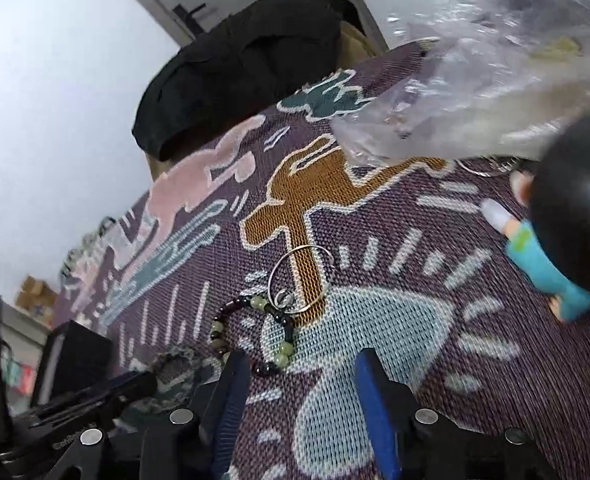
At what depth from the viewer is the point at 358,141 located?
0.19 m

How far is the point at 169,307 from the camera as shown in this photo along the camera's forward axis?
267mm

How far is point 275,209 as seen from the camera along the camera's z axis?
263 millimetres

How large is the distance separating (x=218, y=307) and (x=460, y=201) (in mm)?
185

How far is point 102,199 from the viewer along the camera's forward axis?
1674 mm

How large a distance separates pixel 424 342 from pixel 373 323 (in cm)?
3.0

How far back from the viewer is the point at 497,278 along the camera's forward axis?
13.0cm

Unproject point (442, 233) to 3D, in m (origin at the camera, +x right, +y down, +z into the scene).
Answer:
(0.084, -0.005, 0.164)

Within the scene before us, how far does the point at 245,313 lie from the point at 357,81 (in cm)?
28.3

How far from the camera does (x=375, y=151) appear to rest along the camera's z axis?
7.17 inches

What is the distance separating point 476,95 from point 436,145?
33mm

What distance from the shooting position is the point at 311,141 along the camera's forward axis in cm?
30.5

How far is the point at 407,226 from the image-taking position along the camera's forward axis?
18.0cm

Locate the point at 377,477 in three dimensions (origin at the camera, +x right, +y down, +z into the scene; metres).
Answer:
(0.036, 0.102, 0.103)

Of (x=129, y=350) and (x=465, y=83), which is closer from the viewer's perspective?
(x=465, y=83)

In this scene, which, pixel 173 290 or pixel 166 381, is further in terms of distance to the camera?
pixel 173 290

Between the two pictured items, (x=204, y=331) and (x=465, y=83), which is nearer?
(x=465, y=83)
